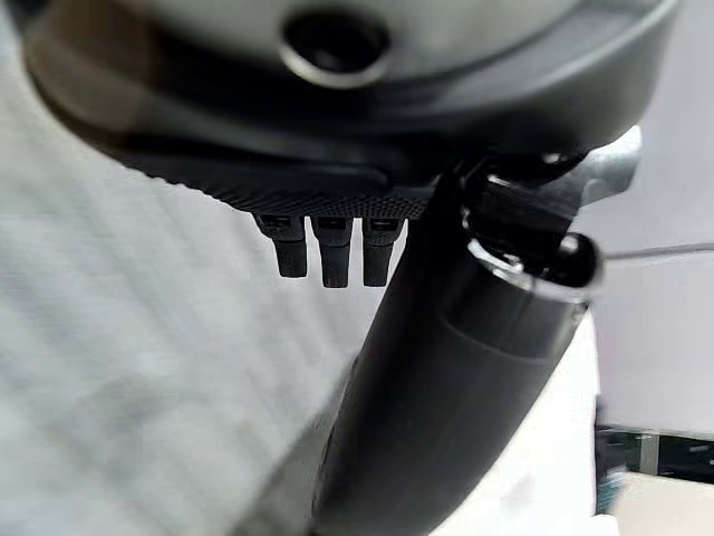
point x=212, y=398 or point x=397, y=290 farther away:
point x=212, y=398
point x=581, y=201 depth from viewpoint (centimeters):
6.3
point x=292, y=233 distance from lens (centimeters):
14.2
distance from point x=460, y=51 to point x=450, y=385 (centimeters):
5.1
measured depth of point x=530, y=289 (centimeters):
5.1
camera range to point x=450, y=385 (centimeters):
5.8
